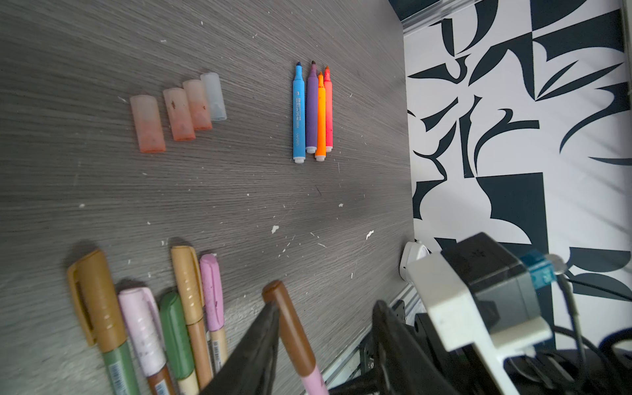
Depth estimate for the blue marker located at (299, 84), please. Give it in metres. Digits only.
0.281
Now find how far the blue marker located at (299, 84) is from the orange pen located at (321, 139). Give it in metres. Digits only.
0.071
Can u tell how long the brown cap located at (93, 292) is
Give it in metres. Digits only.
0.057
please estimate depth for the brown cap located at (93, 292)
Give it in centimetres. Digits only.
13.1
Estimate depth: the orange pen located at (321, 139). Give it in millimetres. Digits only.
307
